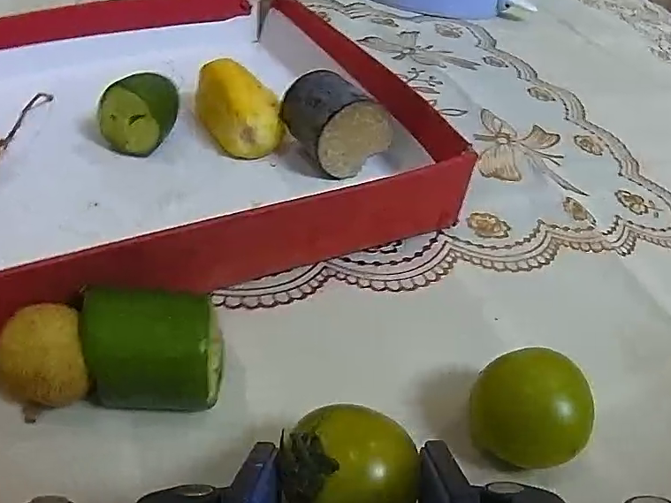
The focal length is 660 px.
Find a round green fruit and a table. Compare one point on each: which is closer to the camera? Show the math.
Round green fruit: pixel (530, 405), depth ≈ 17.2 cm
Table: pixel (663, 280), depth ≈ 27.2 cm
Depths: 17.2 < 27.2
Answer: round green fruit
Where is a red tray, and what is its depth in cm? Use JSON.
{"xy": [178, 254], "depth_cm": 18.9}
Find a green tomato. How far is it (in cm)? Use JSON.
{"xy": [352, 473], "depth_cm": 13.7}
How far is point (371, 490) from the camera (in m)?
0.136
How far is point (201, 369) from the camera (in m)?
0.165
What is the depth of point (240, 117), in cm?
26.2
